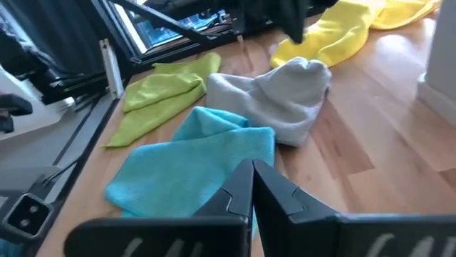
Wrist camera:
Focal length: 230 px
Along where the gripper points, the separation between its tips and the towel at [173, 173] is 0.157 m.
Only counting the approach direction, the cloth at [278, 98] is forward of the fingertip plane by 0.218 m.
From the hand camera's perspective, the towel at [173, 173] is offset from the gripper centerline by 0.099 m down.
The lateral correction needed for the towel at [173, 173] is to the left.
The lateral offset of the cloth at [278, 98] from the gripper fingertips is 0.054 m right.
